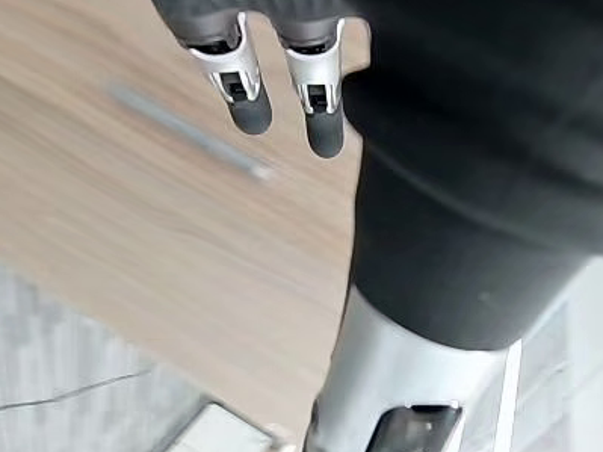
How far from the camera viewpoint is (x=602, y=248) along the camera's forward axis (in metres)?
0.057

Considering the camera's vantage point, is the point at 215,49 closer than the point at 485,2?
No

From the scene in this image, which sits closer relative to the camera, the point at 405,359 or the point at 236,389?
the point at 405,359

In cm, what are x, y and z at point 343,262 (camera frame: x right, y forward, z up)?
(5.0, 54.3, -4.2)

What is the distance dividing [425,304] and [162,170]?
57.7 centimetres

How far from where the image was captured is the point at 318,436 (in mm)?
83

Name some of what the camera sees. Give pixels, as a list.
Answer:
- handle [186, 129]

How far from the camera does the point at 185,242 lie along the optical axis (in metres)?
0.650

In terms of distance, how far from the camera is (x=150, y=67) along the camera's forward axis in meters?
0.545

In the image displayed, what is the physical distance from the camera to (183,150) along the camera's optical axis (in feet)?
1.889

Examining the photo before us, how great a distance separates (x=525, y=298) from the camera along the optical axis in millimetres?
63

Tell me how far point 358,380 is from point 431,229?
0.097 feet

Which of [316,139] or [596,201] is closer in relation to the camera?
[596,201]

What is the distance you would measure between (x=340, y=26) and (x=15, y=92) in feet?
2.058

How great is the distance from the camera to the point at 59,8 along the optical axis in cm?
56.2

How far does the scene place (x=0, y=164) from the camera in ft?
2.457

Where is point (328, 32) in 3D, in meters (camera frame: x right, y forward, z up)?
(0.009, 0.145, 0.056)
